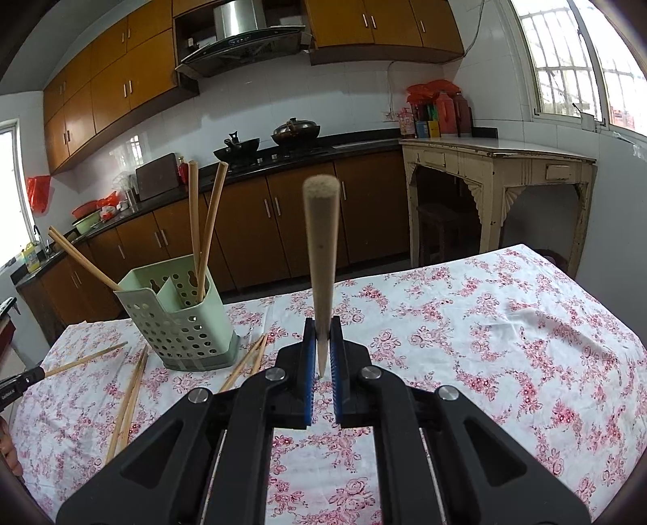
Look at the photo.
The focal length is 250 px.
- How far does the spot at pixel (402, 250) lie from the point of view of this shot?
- 1.592 metres
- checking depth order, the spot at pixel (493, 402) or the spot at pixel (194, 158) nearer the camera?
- the spot at pixel (493, 402)
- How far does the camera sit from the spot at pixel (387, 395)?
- 0.067 metres
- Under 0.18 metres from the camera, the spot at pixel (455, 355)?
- no
